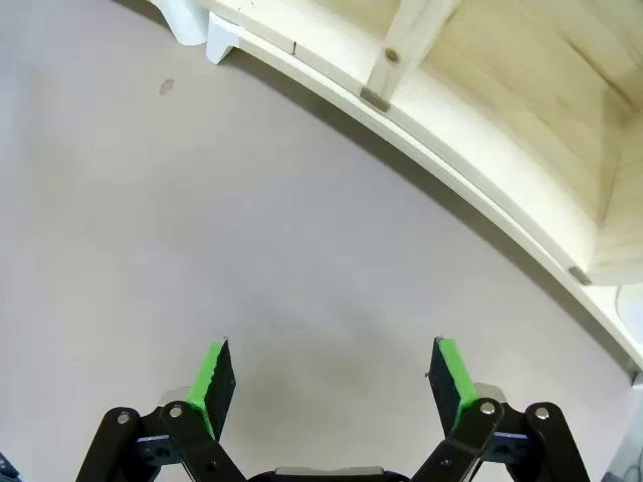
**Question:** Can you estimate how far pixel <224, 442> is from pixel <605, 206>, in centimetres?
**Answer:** Approx. 33.4 centimetres.

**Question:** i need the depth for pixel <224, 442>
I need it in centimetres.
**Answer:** Approx. 22.8 centimetres.

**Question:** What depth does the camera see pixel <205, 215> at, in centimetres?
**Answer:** Approx. 25.0 centimetres.

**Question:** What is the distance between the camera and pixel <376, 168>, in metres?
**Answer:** Approx. 0.270 metres.

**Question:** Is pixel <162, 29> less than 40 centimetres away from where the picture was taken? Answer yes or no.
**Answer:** Yes.

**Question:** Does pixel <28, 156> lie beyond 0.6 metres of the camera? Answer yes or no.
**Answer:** No.

